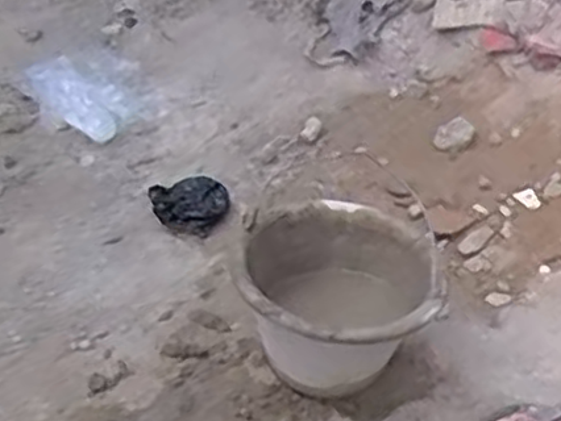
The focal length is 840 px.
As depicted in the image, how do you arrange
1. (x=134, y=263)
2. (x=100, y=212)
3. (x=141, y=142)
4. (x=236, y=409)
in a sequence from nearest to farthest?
(x=236, y=409), (x=134, y=263), (x=100, y=212), (x=141, y=142)

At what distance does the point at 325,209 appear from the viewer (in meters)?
1.10

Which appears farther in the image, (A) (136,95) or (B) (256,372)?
(A) (136,95)

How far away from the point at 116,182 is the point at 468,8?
727 millimetres

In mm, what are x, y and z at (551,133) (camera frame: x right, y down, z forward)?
(455, -129, 1419)

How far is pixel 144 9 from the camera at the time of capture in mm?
1835

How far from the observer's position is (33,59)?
68.40 inches

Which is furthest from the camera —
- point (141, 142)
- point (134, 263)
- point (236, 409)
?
point (141, 142)

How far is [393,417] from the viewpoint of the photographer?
1014 millimetres

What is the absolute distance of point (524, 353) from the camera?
1.12 metres

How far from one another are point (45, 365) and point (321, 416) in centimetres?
36.9

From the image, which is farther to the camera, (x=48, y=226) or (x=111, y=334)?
(x=48, y=226)

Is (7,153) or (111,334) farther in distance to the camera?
(7,153)

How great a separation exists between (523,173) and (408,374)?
46.9 centimetres

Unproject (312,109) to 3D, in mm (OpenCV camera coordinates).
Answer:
(59, -185, 1558)

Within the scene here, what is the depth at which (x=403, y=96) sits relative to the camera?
155.8 centimetres

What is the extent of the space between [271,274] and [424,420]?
0.874 ft

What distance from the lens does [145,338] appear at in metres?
1.13

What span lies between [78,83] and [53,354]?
68.5cm

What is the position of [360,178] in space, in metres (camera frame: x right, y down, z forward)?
(0.135, -0.054, 1.423)

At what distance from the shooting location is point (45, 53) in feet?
5.75

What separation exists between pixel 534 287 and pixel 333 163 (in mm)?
419

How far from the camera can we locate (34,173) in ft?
4.91
